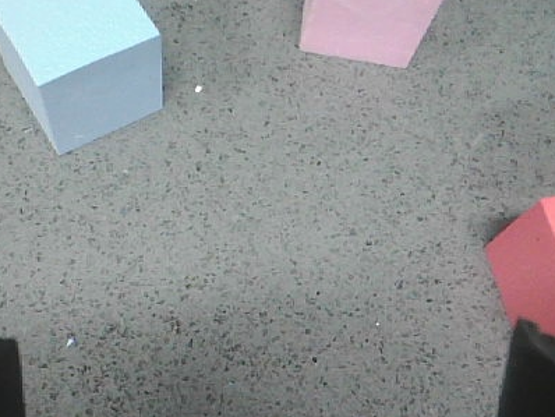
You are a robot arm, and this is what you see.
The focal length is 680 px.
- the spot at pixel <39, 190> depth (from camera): 33.2 centimetres
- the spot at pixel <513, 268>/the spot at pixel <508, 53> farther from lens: the spot at pixel <508, 53>
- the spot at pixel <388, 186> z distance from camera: 36.0 centimetres
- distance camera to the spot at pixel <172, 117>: 35.9 centimetres
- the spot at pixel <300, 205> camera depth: 34.8 centimetres
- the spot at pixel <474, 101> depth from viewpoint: 39.0 centimetres
